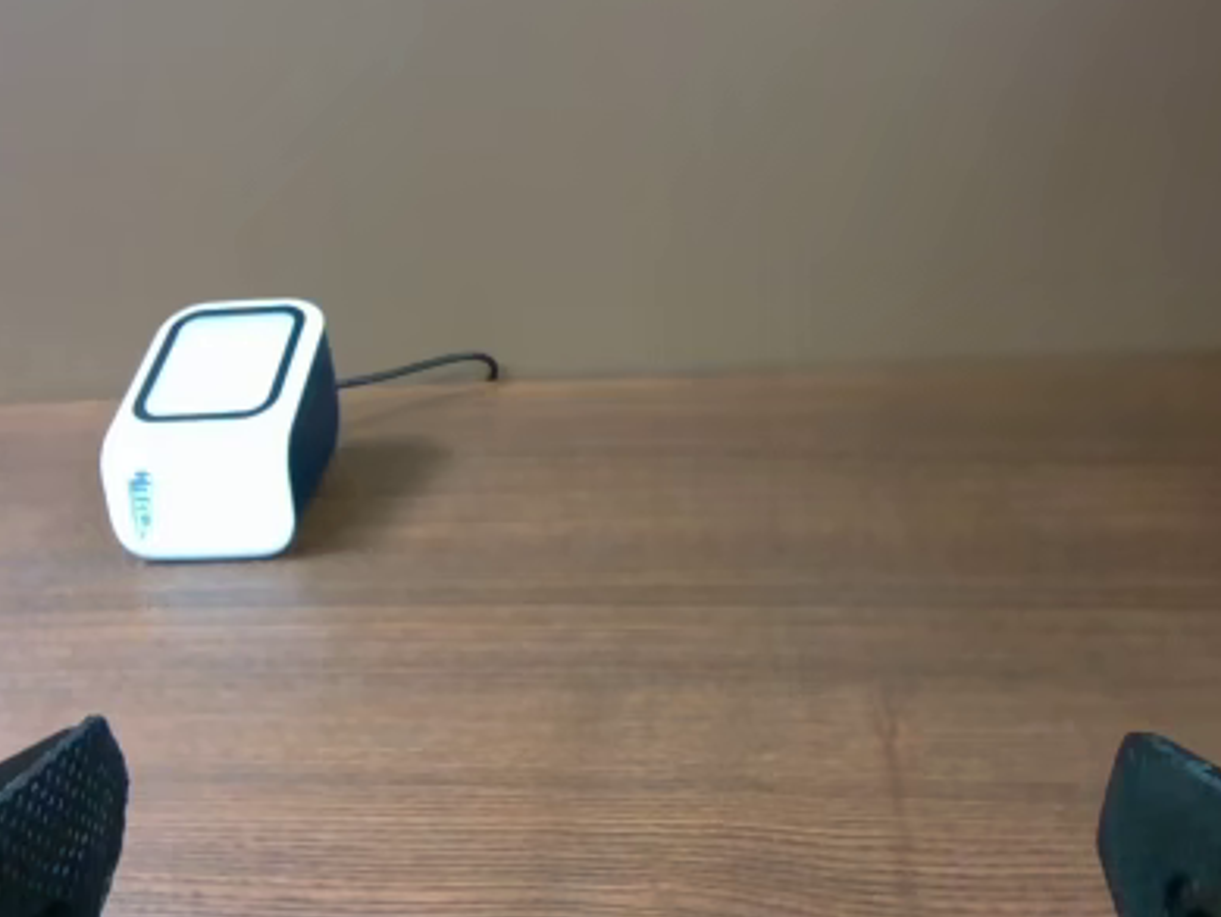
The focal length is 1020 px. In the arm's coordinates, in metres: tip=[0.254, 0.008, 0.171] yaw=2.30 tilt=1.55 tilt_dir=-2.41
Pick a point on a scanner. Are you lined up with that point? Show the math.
Scanner: at (223, 433)
Where the gripper would land if it went straight down: below the picture
Offset right in the picture: about -0.187 m
Offset up in the picture: about 0.336 m
Picture right, in the arm's axes = (cos(yaw), sin(yaw)) = (cos(2.30), sin(2.30)) = (-0.666, 0.746)
Picture up, in the arm's axes = (-sin(yaw), cos(yaw)) = (-0.746, -0.666)
Move = offset right * picture right + offset up * picture up = -0.187 * (-0.666, 0.746) + 0.336 * (-0.746, -0.666) = (-0.126, -0.363) m
New position = tip + move = (0.254, 0.008) + (-0.126, -0.363) = (0.128, -0.355) m
Distance to move = sqrt((-0.126)^2 + (-0.363)^2) = 0.384 m
Lined up (within 0.02 m)? 0.384 >= 0.02, so no
